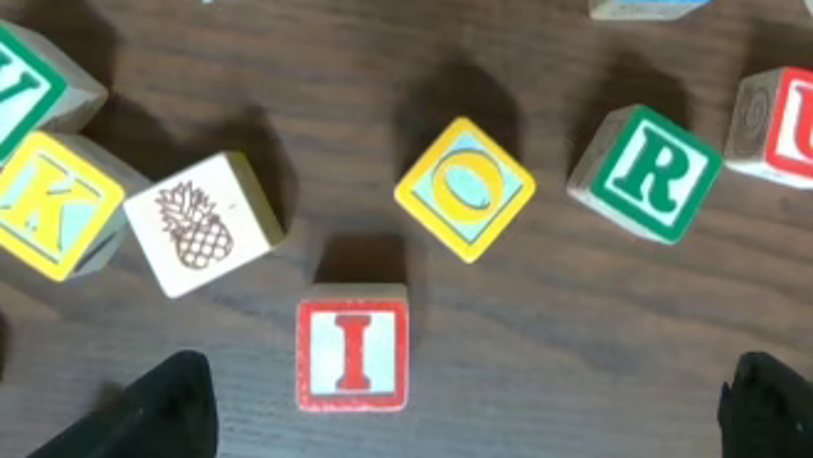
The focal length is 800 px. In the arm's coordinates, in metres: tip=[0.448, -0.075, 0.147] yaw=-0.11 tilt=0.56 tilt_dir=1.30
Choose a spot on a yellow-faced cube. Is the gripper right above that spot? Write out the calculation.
Yellow-faced cube: at (466, 188)
Where the gripper would land: (410, 273)
Error right in the image: about 0.013 m
Error up in the image: about 0.026 m
Image right, in the arm's axes = (cos(yaw), sin(yaw)) = (cos(-0.11), sin(-0.11)) = (0.994, -0.110)
Image up, in the arm's axes = (-sin(yaw), cos(yaw)) = (0.110, 0.994)
Move = error right * image right + error up * image up = 0.013 * (0.994, -0.110) + 0.026 * (0.110, 0.994) = (0.016, 0.024) m
Goal = tip + move = (0.448, -0.075) + (0.016, 0.024) = (0.464, -0.051) m
Length of the move = sqrt(0.016^2 + 0.024^2) = 0.029 m
Lined up (within 0.02 m)? 0.029 >= 0.02, so no
